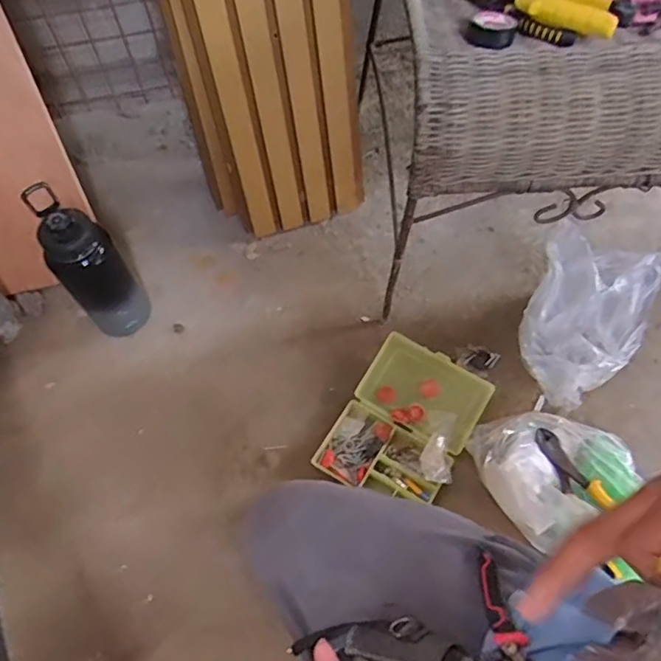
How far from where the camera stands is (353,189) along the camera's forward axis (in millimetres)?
968

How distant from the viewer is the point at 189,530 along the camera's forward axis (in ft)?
2.446

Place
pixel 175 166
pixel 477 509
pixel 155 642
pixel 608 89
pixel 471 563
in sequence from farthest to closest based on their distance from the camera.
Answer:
pixel 175 166 → pixel 477 509 → pixel 155 642 → pixel 608 89 → pixel 471 563

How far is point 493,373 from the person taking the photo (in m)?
0.846

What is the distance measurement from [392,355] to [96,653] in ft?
1.765

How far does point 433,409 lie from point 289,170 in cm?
44.2

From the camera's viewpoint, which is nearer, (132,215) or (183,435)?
(183,435)

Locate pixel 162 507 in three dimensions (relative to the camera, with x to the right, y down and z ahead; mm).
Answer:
(-228, 241, 756)

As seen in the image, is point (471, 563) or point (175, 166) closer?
point (471, 563)

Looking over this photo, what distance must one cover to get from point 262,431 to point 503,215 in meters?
0.572

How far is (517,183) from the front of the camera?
2.026 ft

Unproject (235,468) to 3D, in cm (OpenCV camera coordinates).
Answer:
(-13.4, 19.4, 78.5)

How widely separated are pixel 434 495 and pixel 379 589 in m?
0.248

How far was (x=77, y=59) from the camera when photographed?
3.283ft

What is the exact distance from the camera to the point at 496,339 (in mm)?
870

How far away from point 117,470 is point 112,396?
0.116m

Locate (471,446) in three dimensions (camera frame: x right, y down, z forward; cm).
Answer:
(19.7, 16.2, 77.7)

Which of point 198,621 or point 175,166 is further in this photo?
point 175,166

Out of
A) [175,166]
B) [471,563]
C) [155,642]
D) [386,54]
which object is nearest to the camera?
[471,563]

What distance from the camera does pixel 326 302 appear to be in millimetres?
913

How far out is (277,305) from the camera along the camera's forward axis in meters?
0.899

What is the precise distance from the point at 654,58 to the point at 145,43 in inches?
35.60

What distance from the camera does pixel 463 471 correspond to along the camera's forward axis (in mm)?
770
